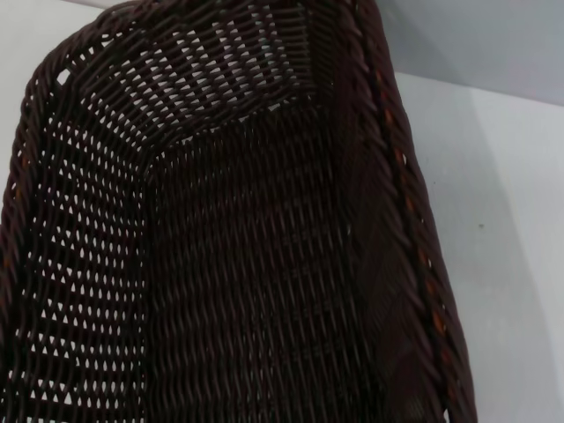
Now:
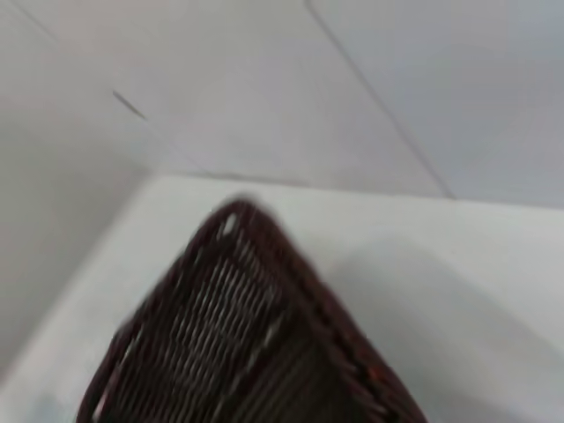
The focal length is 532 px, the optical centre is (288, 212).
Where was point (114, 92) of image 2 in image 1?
out of view
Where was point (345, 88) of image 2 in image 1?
out of view
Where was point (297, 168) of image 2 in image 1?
out of view
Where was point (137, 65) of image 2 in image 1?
out of view
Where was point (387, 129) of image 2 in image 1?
out of view
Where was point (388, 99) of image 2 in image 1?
out of view
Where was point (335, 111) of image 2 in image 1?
out of view
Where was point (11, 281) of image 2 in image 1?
out of view
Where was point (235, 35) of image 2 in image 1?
out of view
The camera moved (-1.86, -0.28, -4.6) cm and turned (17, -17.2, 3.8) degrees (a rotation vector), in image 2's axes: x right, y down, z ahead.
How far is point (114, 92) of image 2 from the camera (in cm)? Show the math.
In image 1: out of view, so can't triangulate
Depth by eye ≈ 63.8 cm
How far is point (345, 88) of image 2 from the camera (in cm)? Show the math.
In image 1: out of view, so can't triangulate
Depth by eye ≈ 38.5 cm
